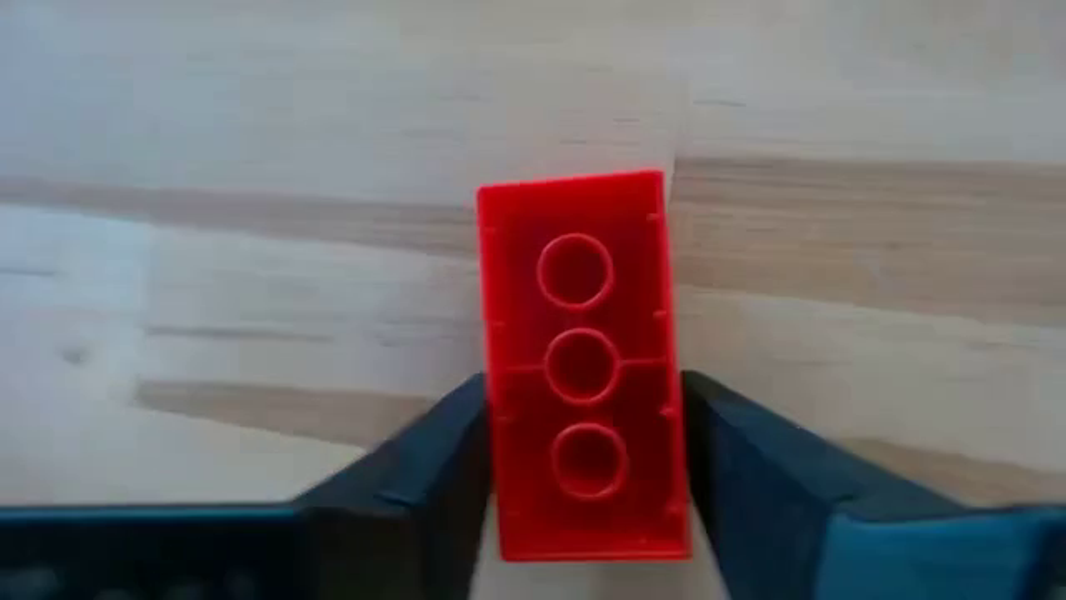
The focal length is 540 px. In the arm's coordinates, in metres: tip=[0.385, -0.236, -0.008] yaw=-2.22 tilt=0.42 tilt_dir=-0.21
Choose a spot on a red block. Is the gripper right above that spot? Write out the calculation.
Red block: pixel (582, 360)
Spot straight below the gripper: (595, 394)
Error right in the image ≈ 0.000 m
Error up in the image ≈ 0.009 m
Image right, in the arm's axes = (cos(yaw), sin(yaw)) = (cos(-2.22), sin(-2.22)) = (-0.605, -0.797)
Image up, in the arm's axes = (-sin(yaw), cos(yaw)) = (0.797, -0.605)
Move = error right × image right + error up × image up = 0.000 × (-0.605, -0.797) + 0.009 × (0.797, -0.605) = (0.007, -0.005) m
Goal = tip + move = (0.385, -0.236) + (0.007, -0.005) = (0.392, -0.241) m
Length of the move = √(0.007² + (-0.005)²) = 0.009 m
Lined up (within 0.02 m)? 0.009 < 0.02, so yes
